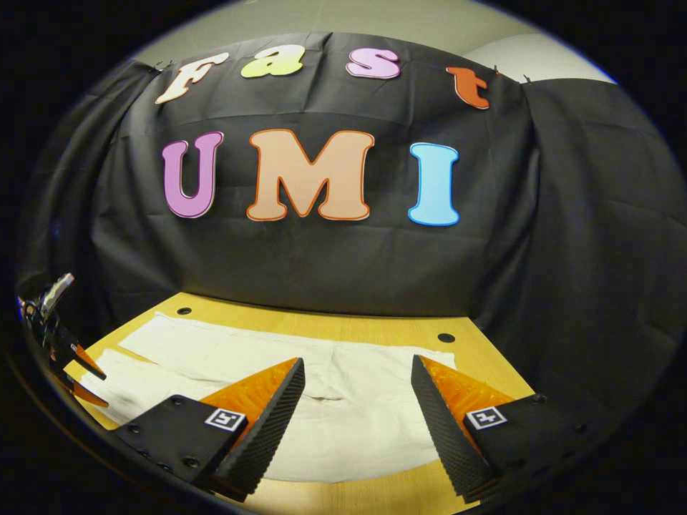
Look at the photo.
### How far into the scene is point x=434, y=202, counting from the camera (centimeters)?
Maybe 65.5 cm.

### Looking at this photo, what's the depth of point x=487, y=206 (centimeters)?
About 64.2 cm.

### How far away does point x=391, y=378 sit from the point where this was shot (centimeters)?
I'd estimate 44.7 cm.

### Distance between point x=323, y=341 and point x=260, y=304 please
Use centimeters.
Roughly 31.6 cm in a straight line.

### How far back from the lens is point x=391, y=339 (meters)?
Around 0.620 m.

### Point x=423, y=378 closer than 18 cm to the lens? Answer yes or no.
yes

